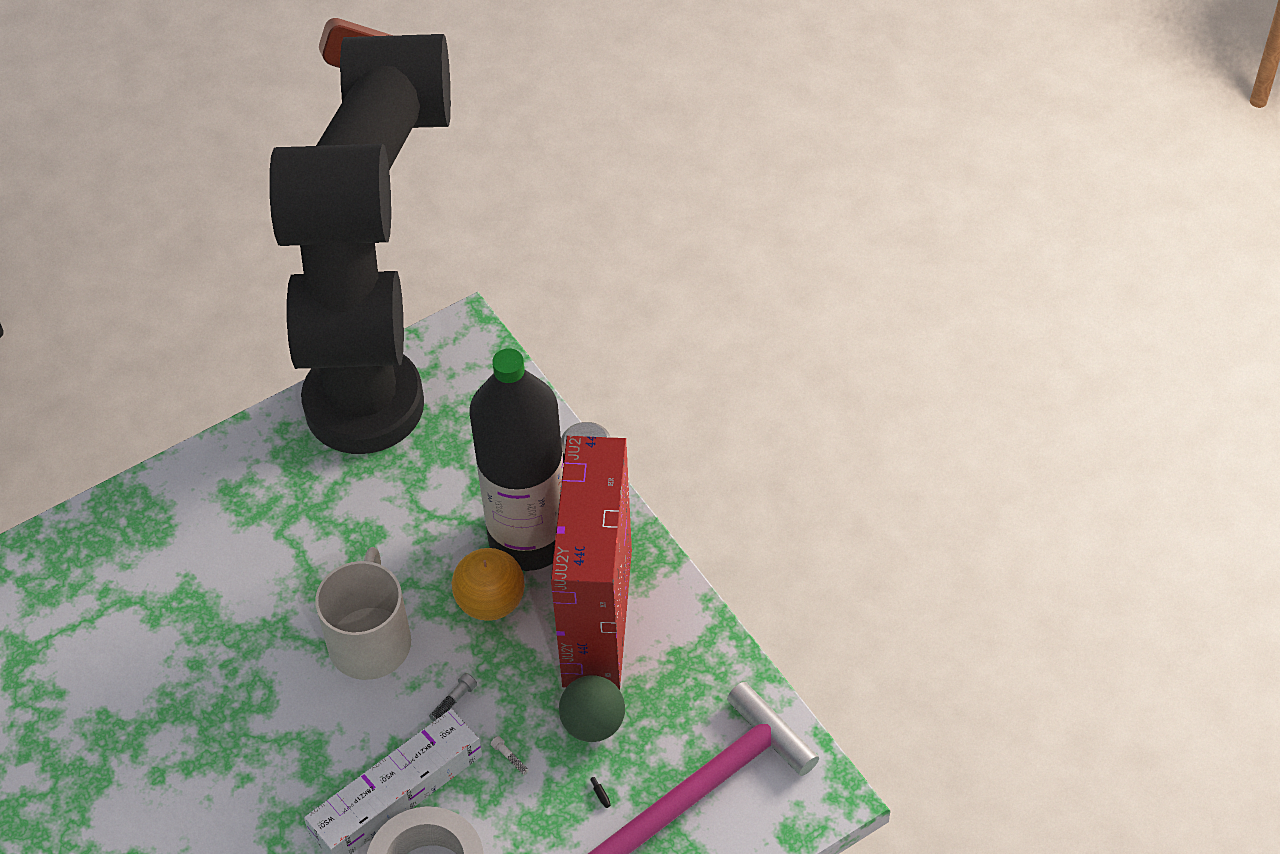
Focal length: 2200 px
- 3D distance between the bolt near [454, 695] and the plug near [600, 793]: 0.19 metres
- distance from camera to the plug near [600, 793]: 2.18 metres
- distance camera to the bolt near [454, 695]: 2.24 metres
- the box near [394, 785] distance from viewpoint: 2.16 metres
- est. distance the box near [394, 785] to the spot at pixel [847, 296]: 1.45 metres
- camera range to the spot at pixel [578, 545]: 2.12 metres
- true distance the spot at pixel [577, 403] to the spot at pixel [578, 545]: 1.16 metres
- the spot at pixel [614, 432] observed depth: 3.24 metres
